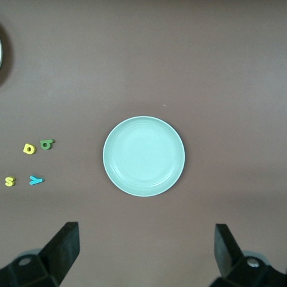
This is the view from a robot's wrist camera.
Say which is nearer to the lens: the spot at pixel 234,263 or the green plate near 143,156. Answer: The spot at pixel 234,263
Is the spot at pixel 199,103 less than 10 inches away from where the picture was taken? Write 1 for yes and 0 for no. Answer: 0
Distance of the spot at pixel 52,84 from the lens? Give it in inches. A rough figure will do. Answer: 23 inches
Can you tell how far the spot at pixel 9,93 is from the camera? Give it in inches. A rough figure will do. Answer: 24 inches
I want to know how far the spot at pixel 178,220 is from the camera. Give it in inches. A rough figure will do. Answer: 24 inches
